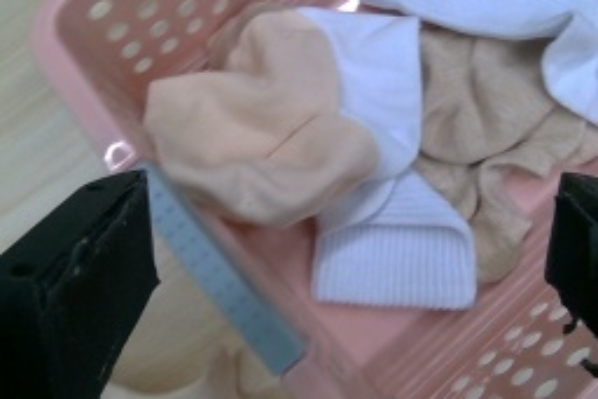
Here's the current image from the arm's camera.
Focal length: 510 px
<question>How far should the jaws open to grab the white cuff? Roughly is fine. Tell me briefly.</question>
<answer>The white cuff: about 6 cm.</answer>
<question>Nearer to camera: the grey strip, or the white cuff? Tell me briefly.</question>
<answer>Pretty sure it's the grey strip.</answer>
